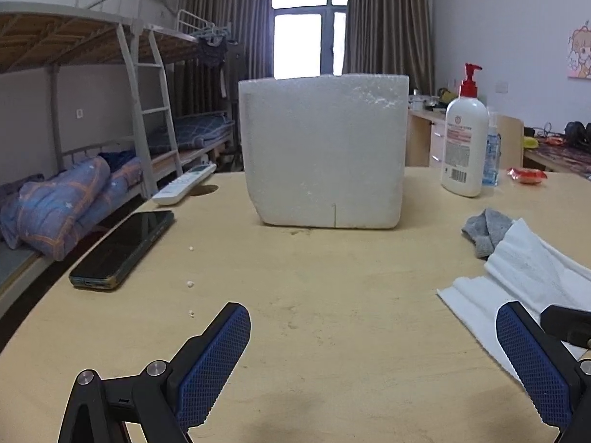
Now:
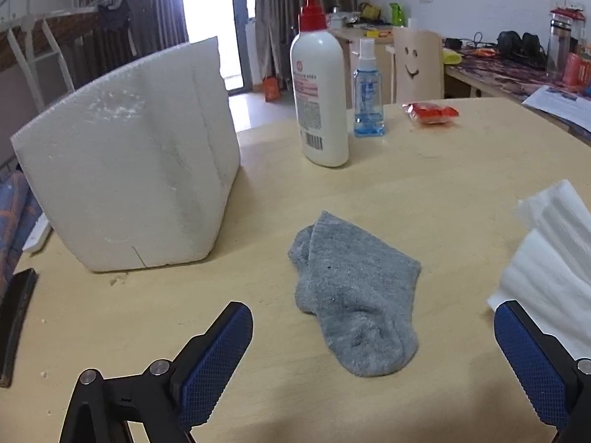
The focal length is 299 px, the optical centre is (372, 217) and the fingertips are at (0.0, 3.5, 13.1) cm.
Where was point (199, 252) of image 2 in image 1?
[391, 221]
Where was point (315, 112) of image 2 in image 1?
[465, 153]
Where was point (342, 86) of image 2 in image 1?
[485, 140]
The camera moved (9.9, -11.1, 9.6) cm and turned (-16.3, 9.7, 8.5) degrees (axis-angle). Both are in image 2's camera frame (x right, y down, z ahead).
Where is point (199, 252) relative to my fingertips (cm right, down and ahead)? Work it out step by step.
Match in image 1: (391, 221)
Lens distortion: too large to triangulate
Depth ≈ 20.9 cm
Right of the camera ≈ -13.8 cm
Down from the camera ≈ 2.7 cm
Offset = (right, down, depth) - fingertips = (-13.8, 2.7, 20.9) - (0.0, 3.5, 13.1) = (-13.8, -0.8, 7.8) cm
If I closed now, would that point be between the fingertips? no
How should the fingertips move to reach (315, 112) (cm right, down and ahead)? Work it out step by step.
Match in image 1: (465, 153)
Lens distortion: too large to triangulate
Depth ≈ 28.0 cm
Right of the camera ≈ -5.7 cm
Down from the camera ≈ -10.5 cm
Offset = (right, down, depth) - fingertips = (-5.7, -10.5, 28.0) - (0.0, 3.5, 13.1) = (-5.7, -14.0, 14.9) cm
If I closed now, would that point be between the fingertips? no
